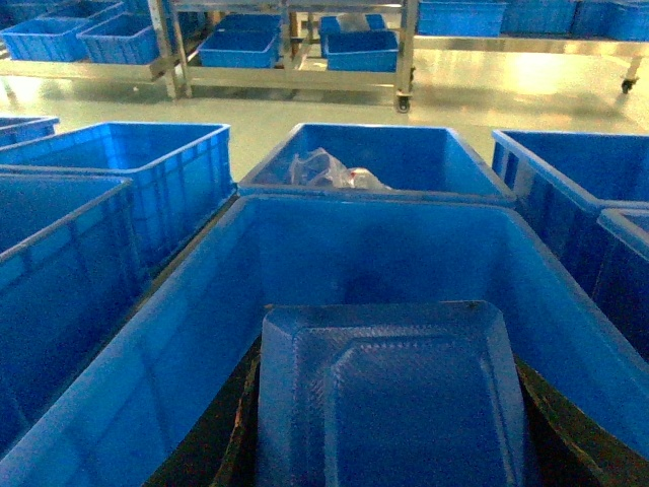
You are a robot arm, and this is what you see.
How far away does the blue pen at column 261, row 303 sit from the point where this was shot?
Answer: Can't see any blue pen
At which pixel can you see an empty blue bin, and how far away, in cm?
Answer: column 151, row 376, 26.9cm
